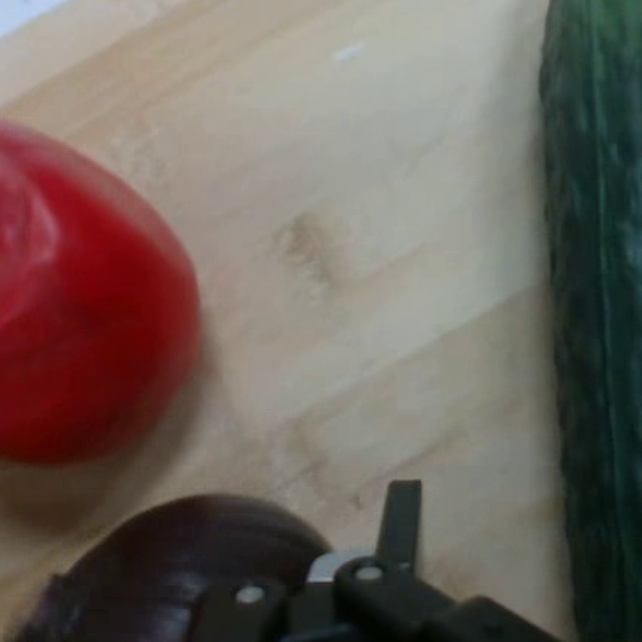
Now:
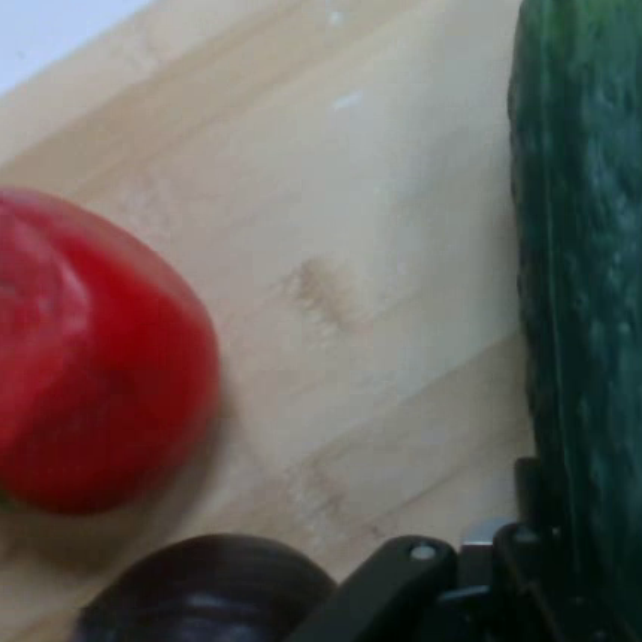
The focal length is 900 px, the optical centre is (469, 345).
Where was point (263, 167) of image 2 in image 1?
[259, 117]
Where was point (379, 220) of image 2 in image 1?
[377, 175]
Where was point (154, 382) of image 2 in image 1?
[126, 325]
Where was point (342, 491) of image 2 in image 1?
[325, 457]
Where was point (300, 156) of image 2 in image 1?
[298, 106]
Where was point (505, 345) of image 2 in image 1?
[502, 310]
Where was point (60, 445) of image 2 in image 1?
[22, 384]
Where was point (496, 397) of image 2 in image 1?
[490, 365]
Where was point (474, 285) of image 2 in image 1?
[472, 247]
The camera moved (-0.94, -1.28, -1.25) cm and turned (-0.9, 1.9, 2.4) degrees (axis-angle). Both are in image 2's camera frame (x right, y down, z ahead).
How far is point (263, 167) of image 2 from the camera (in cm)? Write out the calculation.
Same point in image 1: (259, 117)
Lens distortion: small
Corrected for the turn = (259, 117) rotated by (0.9, -1.9, -2.4) degrees = (217, 110)
Parallax in y = 110 - 167 = -57 px
Pixels from centre = 110 - 345 = -235 px
Depth = (focal length * move down - pixels from centre * move ahead) / parallax = (900 * (-1.28) - (-235) * (-1.25)) / (-57) = (-1152 - 293.75) / (-57) = -1445.75 / (-57) = 25.4 cm
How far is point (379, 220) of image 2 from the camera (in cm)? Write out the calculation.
Same point in image 1: (377, 175)
Lens distortion: small
Corrected for the turn = (377, 175) rotated by (0.9, -1.9, -2.4) degrees = (339, 164)
Parallax in y = 164 - 220 = -56 px
Pixels from centre = 164 - 345 = -181 px
Depth = (focal length * move down - pixels from centre * move ahead) / parallax = (900 * (-1.28) - (-181) * (-1.25)) / (-56) = (-1152 - 226.25) / (-56) = -1378.25 / (-56) = 24.6 cm
